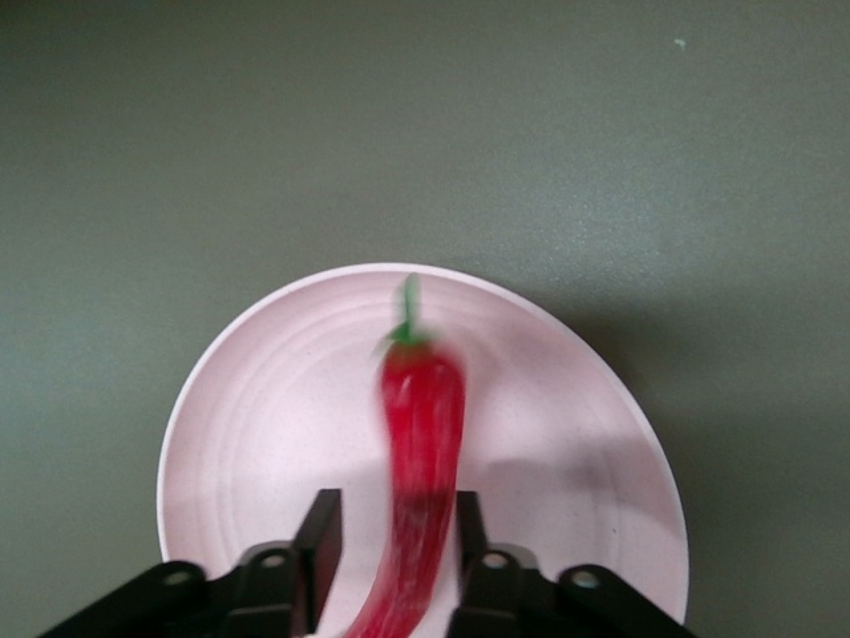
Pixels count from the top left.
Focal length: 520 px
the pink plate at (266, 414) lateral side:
Left.
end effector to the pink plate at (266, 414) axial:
4 centimetres.
